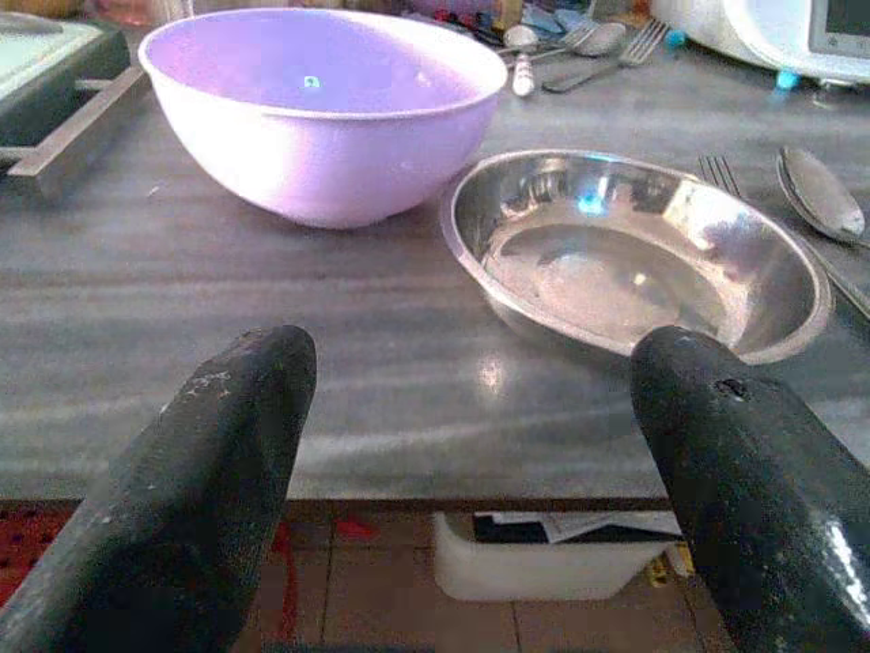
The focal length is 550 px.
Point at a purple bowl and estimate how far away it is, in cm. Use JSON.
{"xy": [333, 119], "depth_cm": 16.4}
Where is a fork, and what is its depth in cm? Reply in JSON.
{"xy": [642, 46], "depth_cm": 52.4}
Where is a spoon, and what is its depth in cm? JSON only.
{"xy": [829, 210], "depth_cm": 28.3}
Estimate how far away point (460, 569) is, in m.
0.73
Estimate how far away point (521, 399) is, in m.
0.17
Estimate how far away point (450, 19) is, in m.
0.49
